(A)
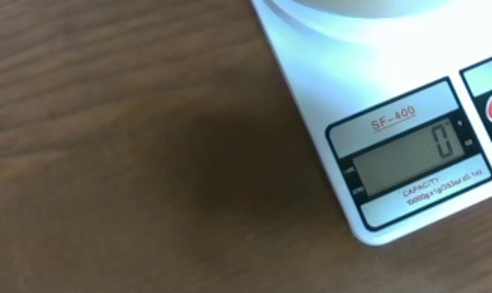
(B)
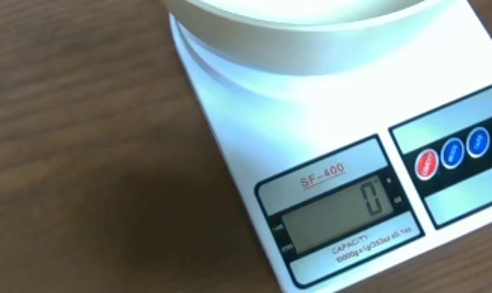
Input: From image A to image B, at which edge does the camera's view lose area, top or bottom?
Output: bottom
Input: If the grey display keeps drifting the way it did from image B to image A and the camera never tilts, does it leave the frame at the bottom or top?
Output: top
